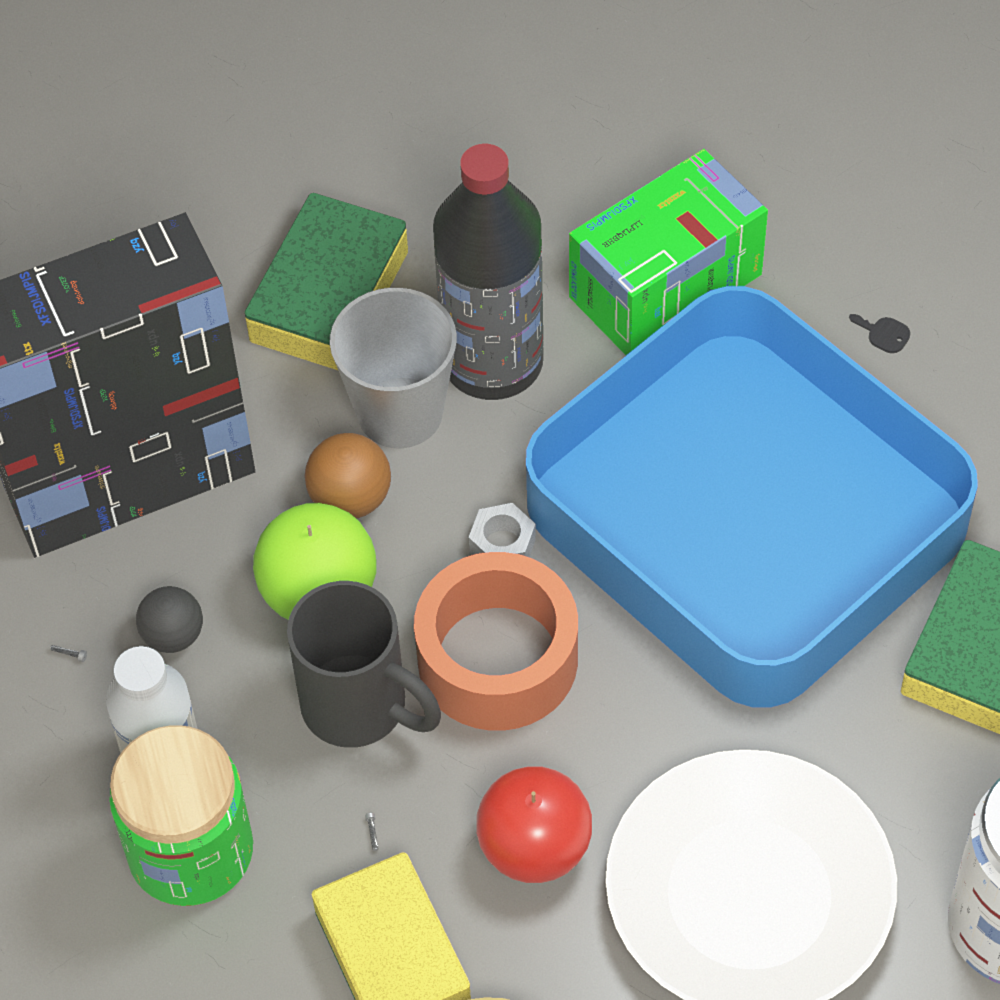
Operator: Between the point at column 663, row 164 and the box at column 117, row 385, which is further from where the shot was taken?
A) the point at column 663, row 164
B) the box at column 117, row 385
Robot: A) the point at column 663, row 164
Operator: From this vantage point, how far off is the point at column 533, row 264?
A) 1.79 meters
B) 0.90 meters
Robot: A) 1.79 meters
Operator: I need to know if the cup at column 395, row 356 is closer than 4 meters to the camera.
A) Yes
B) No
Robot: A) Yes
Operator: Find the distance between the point at column 112, row 445 and the camera.
A) 1.25 meters
B) 1.77 meters
C) 0.63 meters
D) 0.89 meters
Robot: B) 1.77 meters
Operator: Can you tell how far the bin at column 749, row 494 is from the camera?
A) 2.75 meters
B) 1.85 meters
Robot: B) 1.85 meters
Operator: I'd like the distance from the camera to the point at column 304, row 318.
A) 3.70 meters
B) 1.89 meters
C) 7.22 meters
Robot: B) 1.89 meters
Operator: Given 3 meters, is the point at column 257, row 569 nearer the camera than that?
A) Yes
B) No
Robot: A) Yes
Operator: The point at column 525, row 678 — depth?
A) 1.73 meters
B) 8.07 meters
C) 3.73 meters
Robot: A) 1.73 meters
